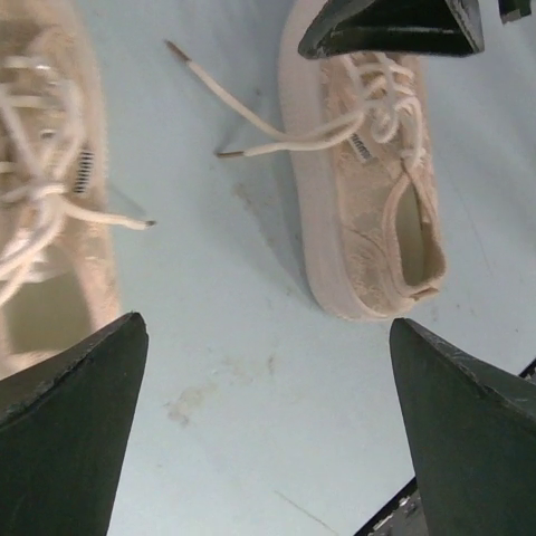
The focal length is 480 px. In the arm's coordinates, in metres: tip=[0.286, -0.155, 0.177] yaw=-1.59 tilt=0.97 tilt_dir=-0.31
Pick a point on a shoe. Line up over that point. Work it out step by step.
Shoe: at (352, 95)
Going straight down, the gripper lands at: (162, 304)
Offset right in the picture ≈ 0.110 m
Offset up in the picture ≈ 0.133 m
Picture right, in the arm's axes = (cos(yaw), sin(yaw)) = (cos(-1.59), sin(-1.59)) = (-0.019, -1.000)
Picture up, in the arm's axes = (-sin(yaw), cos(yaw)) = (1.000, -0.019)
Move = offset right × picture right + offset up × picture up = 0.110 × (-0.019, -1.000) + 0.133 × (1.000, -0.019) = (0.131, -0.113) m
Goal = tip + move = (0.286, -0.155) + (0.131, -0.113) = (0.417, -0.268) m
Length of the move = √(0.131² + (-0.113)²) = 0.173 m
Lined up before moving (within 0.02 m)? 0.173 ≥ 0.02, so no
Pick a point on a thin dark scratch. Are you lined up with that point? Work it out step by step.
Thin dark scratch: at (279, 494)
Going straight down, the gripper lands at: (162, 304)
Offset right in the picture ≈ 0.083 m
Offset up in the picture ≈ -0.137 m
Picture right, in the arm's axes = (cos(yaw), sin(yaw)) = (cos(-1.59), sin(-1.59)) = (-0.019, -1.000)
Picture up, in the arm's axes = (-sin(yaw), cos(yaw)) = (1.000, -0.019)
Move = offset right × picture right + offset up × picture up = 0.083 × (-0.019, -1.000) + (-0.137) × (1.000, -0.019) = (-0.139, -0.080) m
Goal = tip + move = (0.286, -0.155) + (-0.139, -0.080) = (0.147, -0.235) m
Length of the move = √((-0.139)² + (-0.080)²) = 0.160 m
Lined up (within 0.02 m)? 0.160 ≥ 0.02, so no
